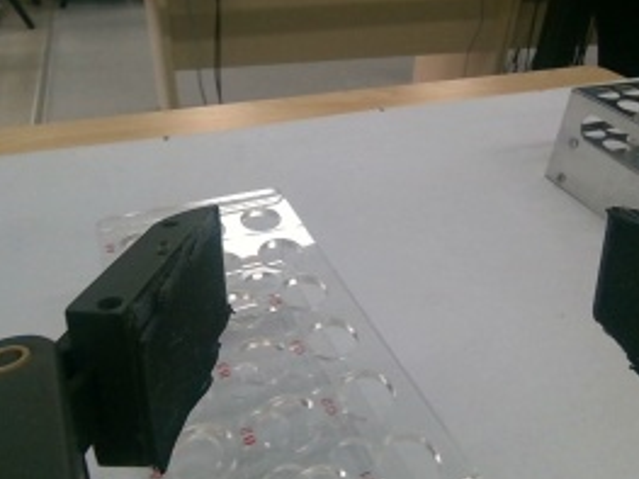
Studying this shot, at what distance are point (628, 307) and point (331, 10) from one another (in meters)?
1.651

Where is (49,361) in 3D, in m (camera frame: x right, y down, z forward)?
(-0.031, 0.014, 0.064)

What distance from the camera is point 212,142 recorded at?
435 mm

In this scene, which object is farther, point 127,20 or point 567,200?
point 127,20

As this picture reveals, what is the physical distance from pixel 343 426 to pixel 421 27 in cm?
174.7

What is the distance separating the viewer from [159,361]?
7.2 cm

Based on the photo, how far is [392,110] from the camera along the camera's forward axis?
0.500 m

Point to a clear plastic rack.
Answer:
(307, 353)

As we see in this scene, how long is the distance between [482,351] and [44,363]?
233 mm

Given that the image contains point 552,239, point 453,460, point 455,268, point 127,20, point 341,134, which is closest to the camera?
point 453,460

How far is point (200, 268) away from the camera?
0.086 m

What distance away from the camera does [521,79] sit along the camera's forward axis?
64.9 cm

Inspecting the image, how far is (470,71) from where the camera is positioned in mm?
1834

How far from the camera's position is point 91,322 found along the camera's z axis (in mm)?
67

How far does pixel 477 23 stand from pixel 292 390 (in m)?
1.836

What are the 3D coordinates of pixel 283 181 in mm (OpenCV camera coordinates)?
(-26, -43, 390)

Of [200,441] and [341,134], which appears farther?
[341,134]

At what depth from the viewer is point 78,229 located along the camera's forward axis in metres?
0.335
